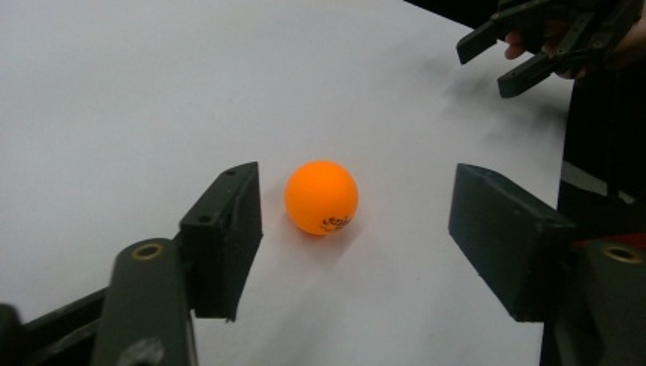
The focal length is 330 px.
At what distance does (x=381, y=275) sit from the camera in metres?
0.181

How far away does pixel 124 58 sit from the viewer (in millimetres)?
269

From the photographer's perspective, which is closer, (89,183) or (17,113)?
(89,183)

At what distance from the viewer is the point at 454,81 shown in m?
0.361

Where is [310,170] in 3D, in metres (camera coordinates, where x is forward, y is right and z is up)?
(0.175, -0.007, 0.007)

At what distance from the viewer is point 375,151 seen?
252 millimetres

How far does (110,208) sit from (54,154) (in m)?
0.055

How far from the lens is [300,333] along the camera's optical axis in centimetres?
15.3

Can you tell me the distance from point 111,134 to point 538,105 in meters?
0.405

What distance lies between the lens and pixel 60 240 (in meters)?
0.159

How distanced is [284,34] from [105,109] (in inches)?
7.90

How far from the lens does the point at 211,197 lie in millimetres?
82

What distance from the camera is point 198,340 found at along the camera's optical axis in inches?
5.61

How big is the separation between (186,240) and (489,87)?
38.4 cm

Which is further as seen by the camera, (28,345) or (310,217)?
(310,217)

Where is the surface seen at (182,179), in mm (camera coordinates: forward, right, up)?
(198, -84, 2)

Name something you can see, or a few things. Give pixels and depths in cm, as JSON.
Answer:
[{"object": "orange ball", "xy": [320, 197], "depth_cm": 16.6}]

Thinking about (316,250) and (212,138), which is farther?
(212,138)
